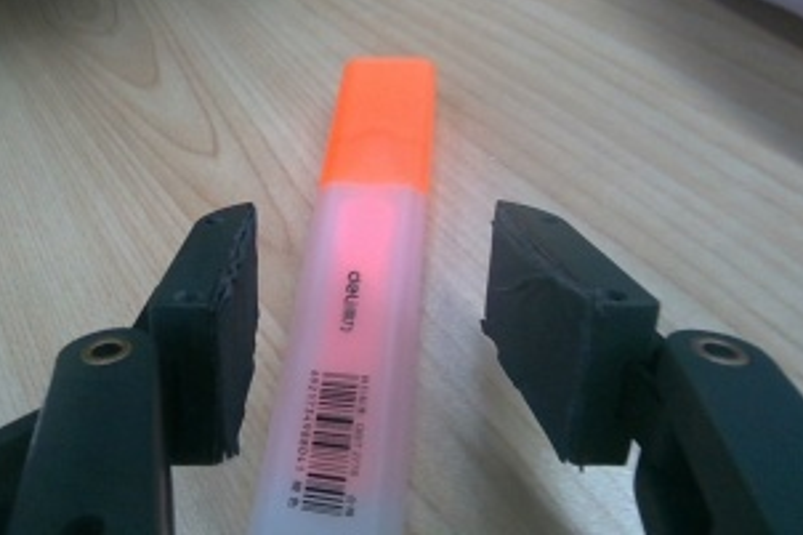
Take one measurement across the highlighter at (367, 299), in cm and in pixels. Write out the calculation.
Actual span ≈ 2.4 cm
Endpoints: (299, 293), (421, 304)
Span in the image = √((421 - 299)² + (304 - 293)²) = 122 px
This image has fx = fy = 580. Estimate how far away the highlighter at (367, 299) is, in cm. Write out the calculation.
Depth = focal length × actual span / span in the image = 580 × 2.4 / 122 = 11.4 cm
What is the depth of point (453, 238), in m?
0.13
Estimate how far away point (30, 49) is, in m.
0.20
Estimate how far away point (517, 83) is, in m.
0.15
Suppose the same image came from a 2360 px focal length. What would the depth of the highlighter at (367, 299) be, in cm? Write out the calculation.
Depth = focal length × actual span / span in the image = 2360 × 2.4 / 122 = 46.4 cm
